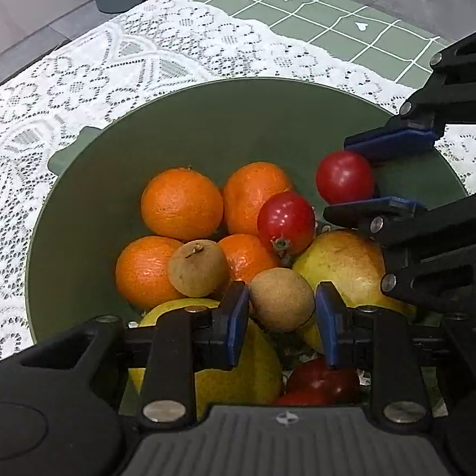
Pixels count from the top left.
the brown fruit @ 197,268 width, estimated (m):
0.03
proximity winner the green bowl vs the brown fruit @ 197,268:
brown fruit
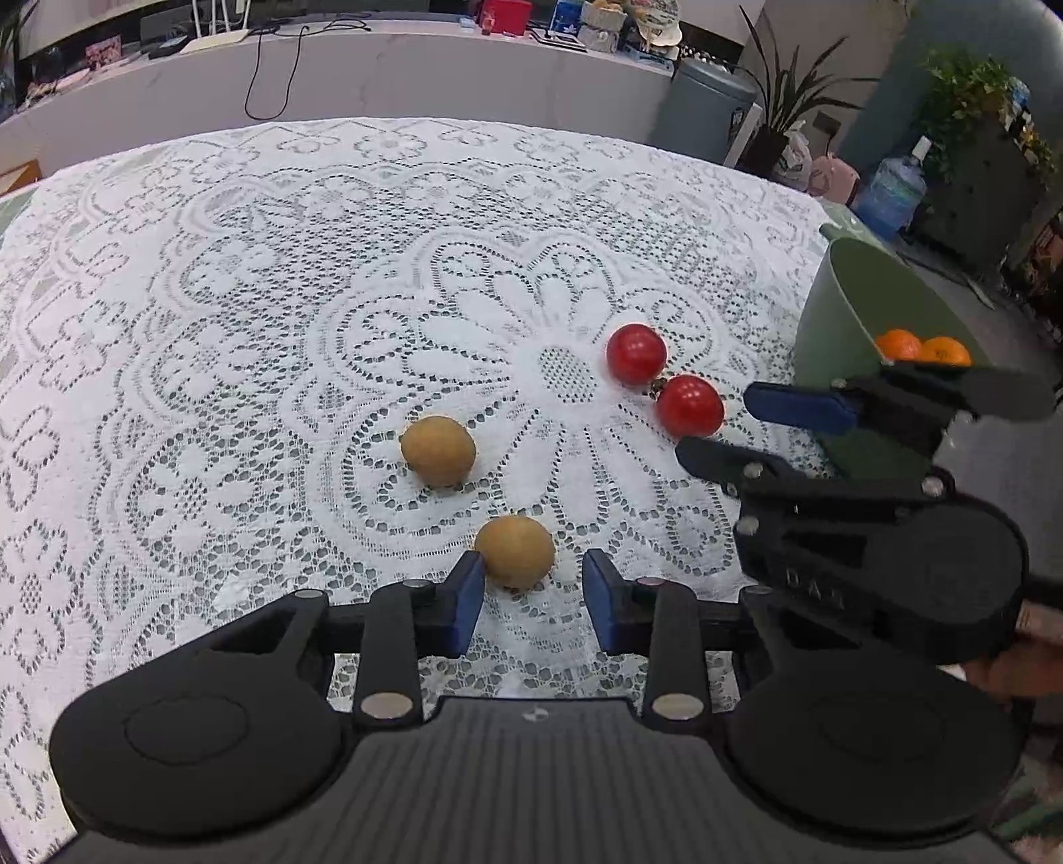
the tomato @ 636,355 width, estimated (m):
0.03
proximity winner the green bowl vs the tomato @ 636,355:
tomato
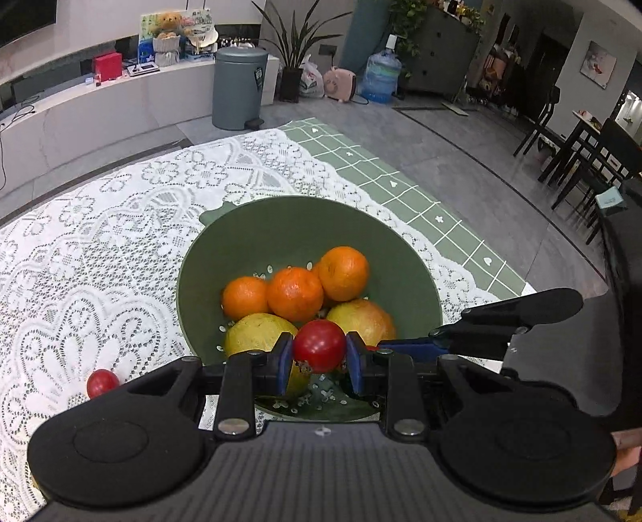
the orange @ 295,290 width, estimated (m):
0.04
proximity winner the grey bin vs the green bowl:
green bowl
